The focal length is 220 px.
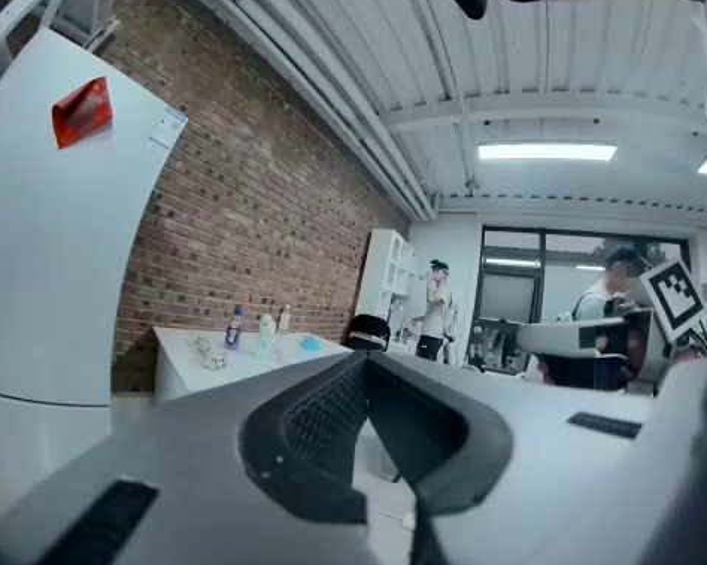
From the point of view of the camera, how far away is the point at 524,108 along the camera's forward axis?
1.083 meters

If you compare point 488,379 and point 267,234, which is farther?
point 267,234

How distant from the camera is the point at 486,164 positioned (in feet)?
7.027

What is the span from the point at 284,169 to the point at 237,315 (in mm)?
1009

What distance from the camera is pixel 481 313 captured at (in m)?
3.104

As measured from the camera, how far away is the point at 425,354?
7.765ft

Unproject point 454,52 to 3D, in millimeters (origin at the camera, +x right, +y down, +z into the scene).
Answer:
(718, -1578, 988)

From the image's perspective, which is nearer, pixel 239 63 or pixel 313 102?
pixel 239 63

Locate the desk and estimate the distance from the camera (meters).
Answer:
(236,363), 0.919 meters

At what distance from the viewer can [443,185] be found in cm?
286.6

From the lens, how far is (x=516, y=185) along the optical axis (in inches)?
93.00

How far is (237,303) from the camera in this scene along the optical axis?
1331 millimetres

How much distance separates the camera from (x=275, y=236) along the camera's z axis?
1.468 m

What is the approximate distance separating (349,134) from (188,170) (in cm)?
133.5

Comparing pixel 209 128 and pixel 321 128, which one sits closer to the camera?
pixel 209 128

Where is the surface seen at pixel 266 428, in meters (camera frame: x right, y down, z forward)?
(-0.023, 0.040, 0.055)

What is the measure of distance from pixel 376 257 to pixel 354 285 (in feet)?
1.254

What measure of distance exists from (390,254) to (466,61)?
1.843 meters
